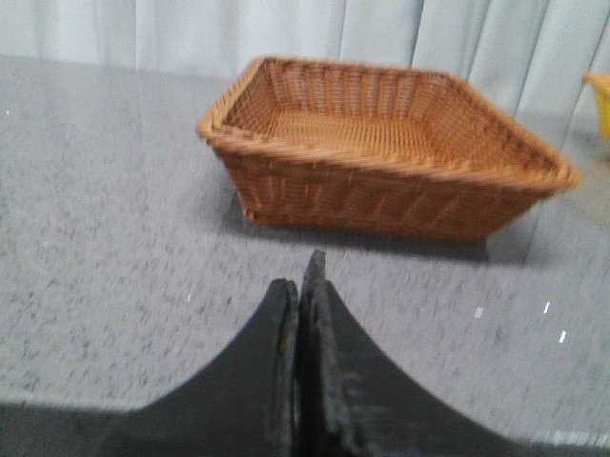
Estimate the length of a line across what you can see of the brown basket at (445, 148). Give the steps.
Physical span ~ 23.6 cm
Edge pixels: (199, 133), (574, 167)
Span in the image = sqrt((574 - 199)**2 + (167 - 133)**2) = 377 px
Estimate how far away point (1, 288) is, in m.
0.24
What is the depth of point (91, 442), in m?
0.18
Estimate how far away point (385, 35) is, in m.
0.72
